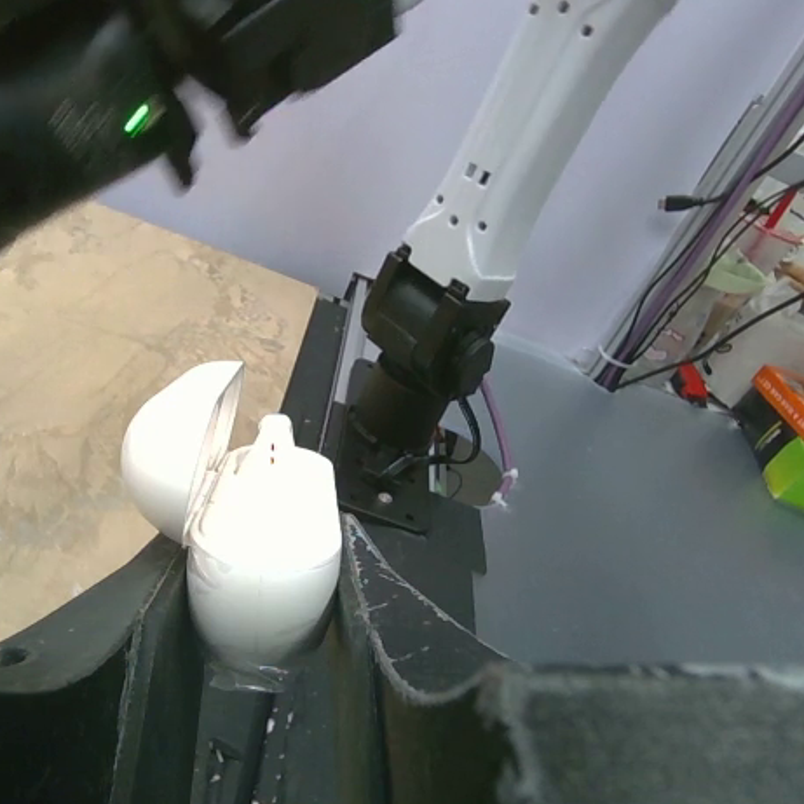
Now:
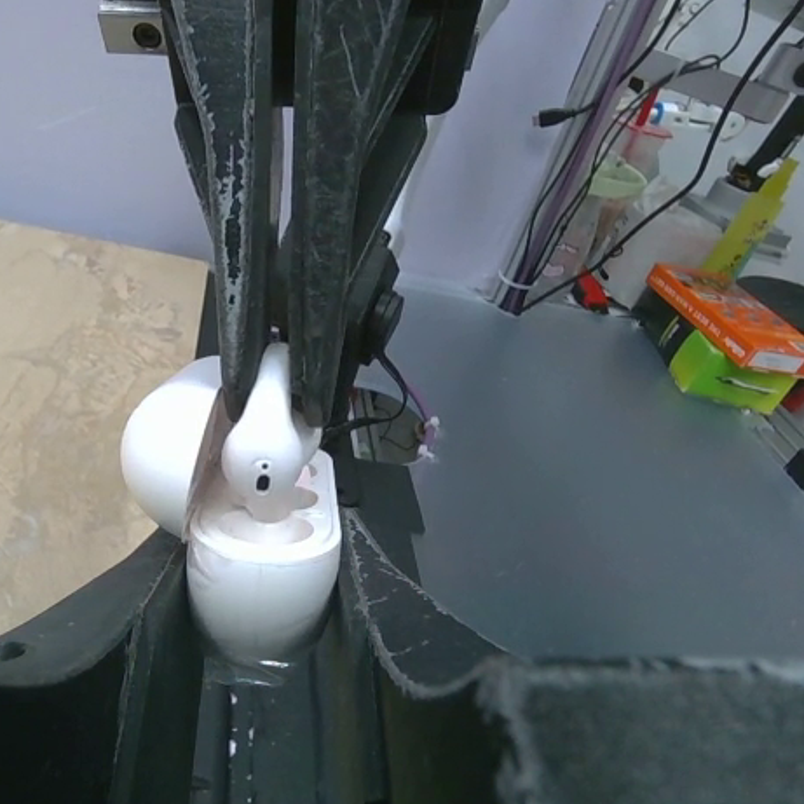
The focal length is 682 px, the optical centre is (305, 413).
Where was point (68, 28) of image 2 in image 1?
hidden
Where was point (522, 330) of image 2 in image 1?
[614, 406]
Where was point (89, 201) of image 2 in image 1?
[220, 215]
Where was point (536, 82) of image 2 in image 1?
[669, 166]
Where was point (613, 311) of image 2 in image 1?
[711, 406]
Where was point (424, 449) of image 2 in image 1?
[498, 496]
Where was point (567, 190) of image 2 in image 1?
[682, 278]
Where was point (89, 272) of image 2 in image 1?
[209, 278]
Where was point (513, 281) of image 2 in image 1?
[612, 358]
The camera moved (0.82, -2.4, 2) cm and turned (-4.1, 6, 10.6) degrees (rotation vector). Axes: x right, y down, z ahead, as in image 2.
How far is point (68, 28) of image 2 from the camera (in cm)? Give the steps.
Match in image 1: hidden, so can't triangulate
Depth by eye: about 60.3 cm
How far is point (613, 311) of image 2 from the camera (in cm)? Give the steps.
Match in image 1: (711, 406)
Lens distortion: small
Corrected for the turn = (711, 406) rotated by (4.1, -6, -10.6) degrees = (610, 294)
Disparity in y = 294 - 311 = -17 px
Pixels from centre = 294 - 413 = -119 px
Depth = (focal length * move down - pixels from centre * move ahead) / disparity = (682 * (-2.4) - (-119) * 2) / (-17) = (-1636.8 - (-238)) / (-17) = -1398.8 / (-17) = 82.3 cm
